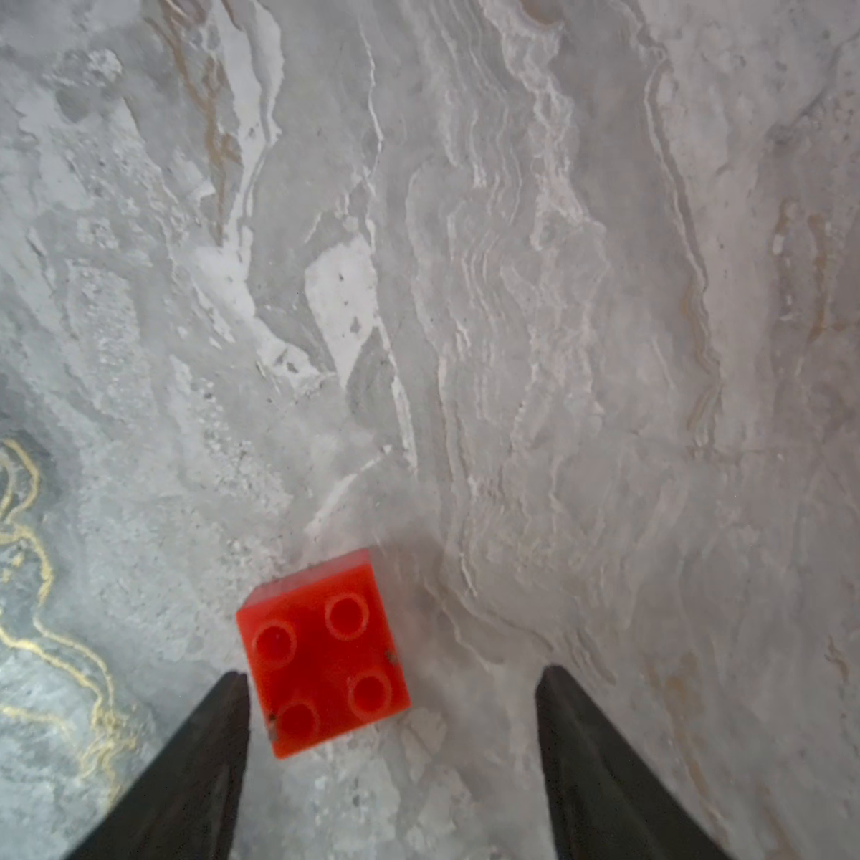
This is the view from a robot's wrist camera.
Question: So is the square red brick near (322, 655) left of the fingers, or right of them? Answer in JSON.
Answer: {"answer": "left"}

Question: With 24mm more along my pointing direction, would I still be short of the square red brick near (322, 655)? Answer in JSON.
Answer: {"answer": false}

